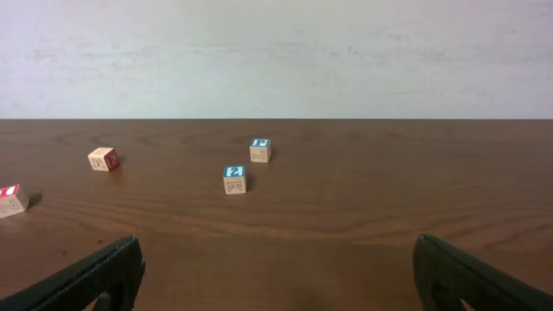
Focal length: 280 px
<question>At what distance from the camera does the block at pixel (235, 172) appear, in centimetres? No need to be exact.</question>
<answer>about 40 centimetres</answer>
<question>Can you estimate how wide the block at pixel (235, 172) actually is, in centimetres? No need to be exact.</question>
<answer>about 3 centimetres</answer>
